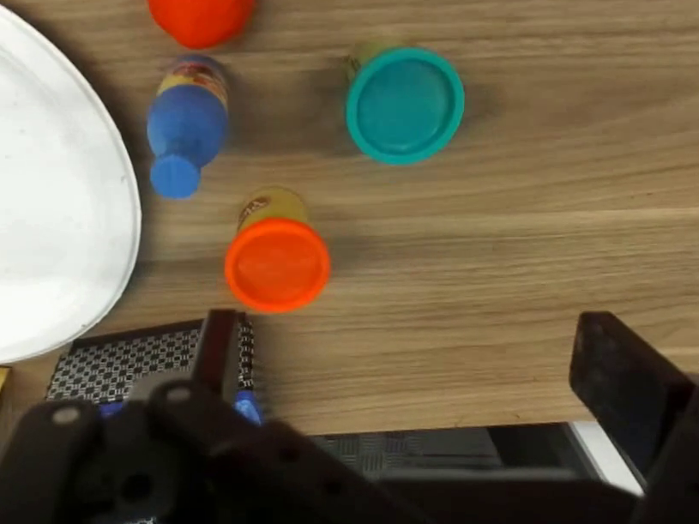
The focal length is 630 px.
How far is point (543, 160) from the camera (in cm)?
34.5
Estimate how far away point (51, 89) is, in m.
0.288
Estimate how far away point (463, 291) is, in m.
0.386
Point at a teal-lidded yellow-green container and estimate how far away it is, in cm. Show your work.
Position in the image: (406, 91)
Endpoints: (403, 164), (407, 45)
Apparent span = √((407 − 403)² + (164 − 45)²) = 119 px
Physical span ≈ 5.1 cm
Distance from the camera = focal length × physical span ÷ apparent span = 630 × 5.1 ÷ 119 = 27.0 cm
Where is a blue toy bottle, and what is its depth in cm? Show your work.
Position in the image: (189, 111)
Endpoints: (147, 126), (227, 126)
Apparent span = 227 − 147 = 80 px
Physical span ≈ 3.2 cm
Distance from the camera = focal length × physical span ÷ apparent span = 630 × 3.2 ÷ 80 = 25.2 cm
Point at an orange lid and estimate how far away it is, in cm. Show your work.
Position in the image: (276, 258)
Endpoints: (225, 265), (329, 265)
Apparent span = 329 − 225 = 104 px
Physical span ≈ 5.0 cm
Distance from the camera = focal length × physical span ÷ apparent span = 630 × 5.0 ÷ 104 = 30.3 cm
